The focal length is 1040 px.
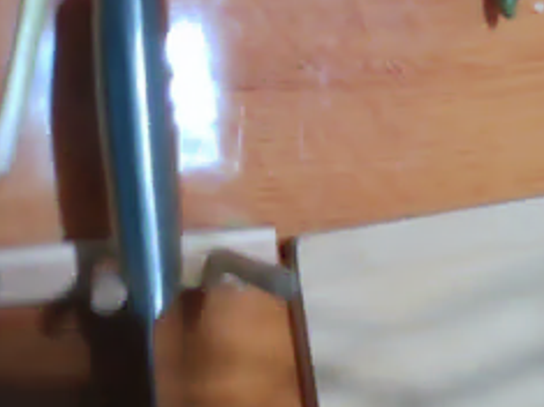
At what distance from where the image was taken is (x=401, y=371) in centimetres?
39.8

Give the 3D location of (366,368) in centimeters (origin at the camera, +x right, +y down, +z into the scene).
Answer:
(3.5, 6.1, 39.5)

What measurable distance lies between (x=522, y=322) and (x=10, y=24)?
220 millimetres

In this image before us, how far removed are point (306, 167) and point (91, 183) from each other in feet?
0.271

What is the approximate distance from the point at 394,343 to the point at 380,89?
0.097 m

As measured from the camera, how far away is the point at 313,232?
408 millimetres

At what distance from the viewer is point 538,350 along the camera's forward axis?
409mm

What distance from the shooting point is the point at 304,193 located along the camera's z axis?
40.8 cm

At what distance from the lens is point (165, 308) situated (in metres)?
0.302

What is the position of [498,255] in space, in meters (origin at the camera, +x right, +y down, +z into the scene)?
(0.083, 0.020, 0.407)

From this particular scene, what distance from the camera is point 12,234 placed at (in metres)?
0.382

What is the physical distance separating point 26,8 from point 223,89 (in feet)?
0.262

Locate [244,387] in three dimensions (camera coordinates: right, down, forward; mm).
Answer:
(-10, 70, 400)

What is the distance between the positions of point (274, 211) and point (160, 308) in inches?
4.51

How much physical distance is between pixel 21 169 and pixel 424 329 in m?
0.161

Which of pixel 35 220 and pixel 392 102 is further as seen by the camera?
pixel 392 102

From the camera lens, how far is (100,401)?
15.28 inches

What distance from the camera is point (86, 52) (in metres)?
0.389

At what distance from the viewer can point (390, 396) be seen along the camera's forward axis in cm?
39.7

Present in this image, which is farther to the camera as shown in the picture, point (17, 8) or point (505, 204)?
point (505, 204)
